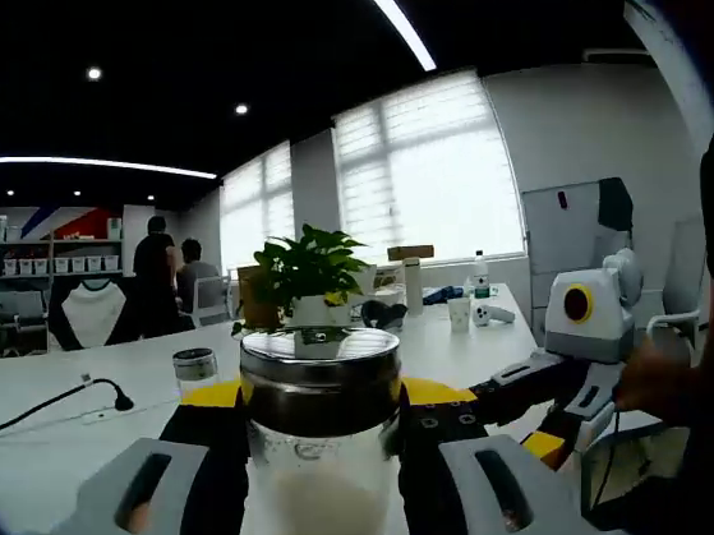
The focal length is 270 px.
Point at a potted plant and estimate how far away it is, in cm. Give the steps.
Pixel: (308, 278)
Opposite edges: (263, 275), (353, 275)
Size in the image = 353 − 263 = 90 px
Actual size ≈ 30.7 cm
Distance = focal length × actual size ÷ size in the image = 270 × 30.7 ÷ 90 = 92.1 cm
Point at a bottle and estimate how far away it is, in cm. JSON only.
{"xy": [478, 268], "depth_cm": 92.4}
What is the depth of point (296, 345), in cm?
8.2
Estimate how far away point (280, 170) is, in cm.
331.6
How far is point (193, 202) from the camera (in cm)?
481.1
